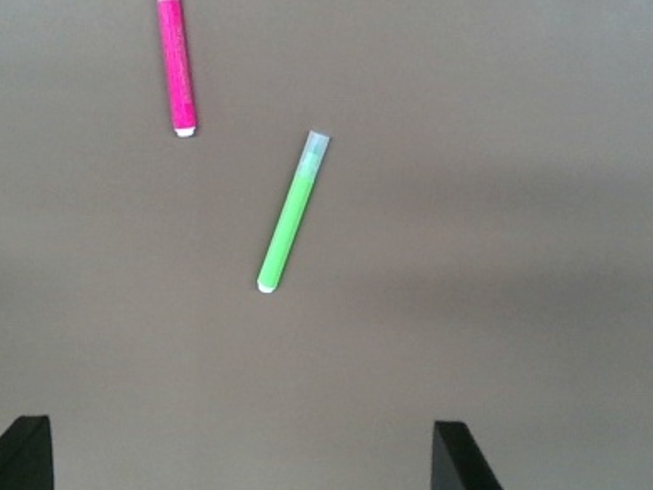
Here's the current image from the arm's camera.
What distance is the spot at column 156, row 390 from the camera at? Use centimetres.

About 54.4 cm.

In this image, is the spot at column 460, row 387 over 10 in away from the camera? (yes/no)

Yes.

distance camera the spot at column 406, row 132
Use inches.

About 19.2 in.

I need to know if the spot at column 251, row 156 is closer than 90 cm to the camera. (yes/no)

Yes.

